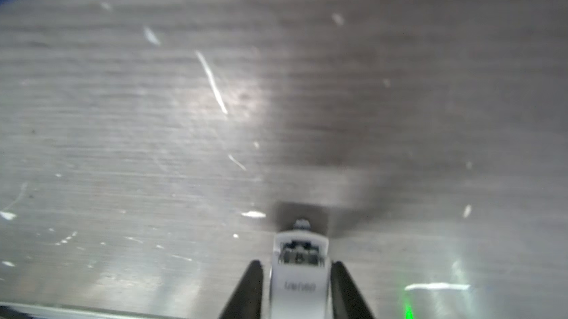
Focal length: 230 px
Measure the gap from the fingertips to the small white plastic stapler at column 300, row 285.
12 millimetres
